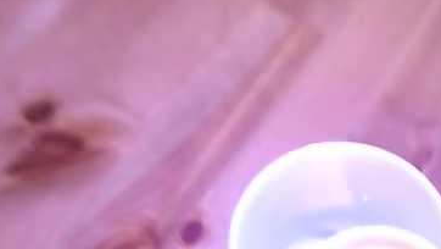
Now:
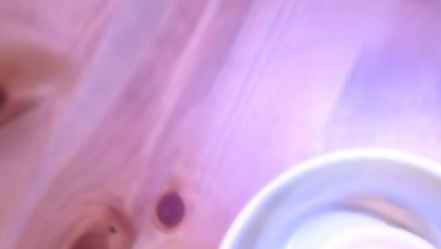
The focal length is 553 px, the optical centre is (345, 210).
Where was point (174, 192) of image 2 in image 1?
[198, 220]
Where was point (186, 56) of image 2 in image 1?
[221, 131]
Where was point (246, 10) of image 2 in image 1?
[268, 107]
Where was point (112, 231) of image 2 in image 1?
[143, 244]
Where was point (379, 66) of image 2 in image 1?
hidden
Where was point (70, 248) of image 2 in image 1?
out of view
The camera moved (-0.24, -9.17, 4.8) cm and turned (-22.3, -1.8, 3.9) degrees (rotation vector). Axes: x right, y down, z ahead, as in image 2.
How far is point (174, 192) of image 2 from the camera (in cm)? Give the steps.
Match in image 1: (198, 220)
Lens distortion: small
Corrected for the turn = (198, 220) rotated by (22.3, 1.8, -3.9) degrees = (201, 6)
Shift in y = 6 - 192 = -186 px
Pixels from centre = 6 - 210 = -204 px
Depth = (focal length · move down - pixels from centre · move ahead) / shift = (553 · (-9.17) - (-204) · 4.8) / (-186) = (-5071.01 - (-979.2)) / (-186) = -4091.81 / (-186) = 22.0 cm
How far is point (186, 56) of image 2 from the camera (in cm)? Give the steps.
Match in image 1: (221, 131)
Lens distortion: small
Corrected for the turn = (221, 131) rotated by (22.3, 1.8, -3.9) degrees = (209, -103)
Shift in y = -103 - 56 = -159 px
Pixels from centre = -103 - 210 = -313 px
Depth = (focal length · move down - pixels from centre · move ahead) / shift = (553 · (-9.17) - (-313) · 4.8) / (-159) = (-5071.01 - (-1502.4)) / (-159) = -3568.61 / (-159) = 22.4 cm
